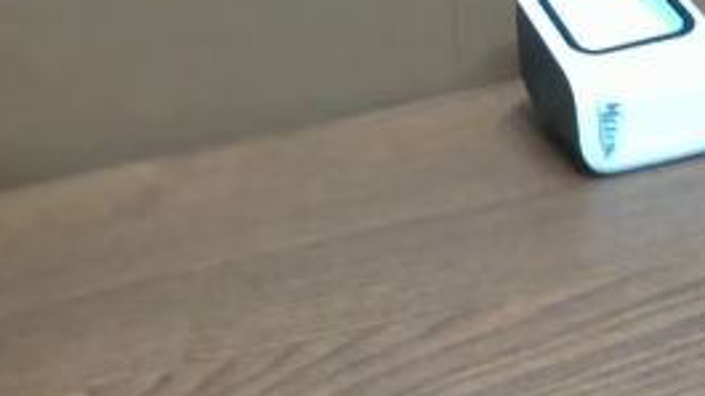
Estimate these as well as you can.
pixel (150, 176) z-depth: 594 mm
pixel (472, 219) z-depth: 479 mm
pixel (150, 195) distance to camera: 569 mm
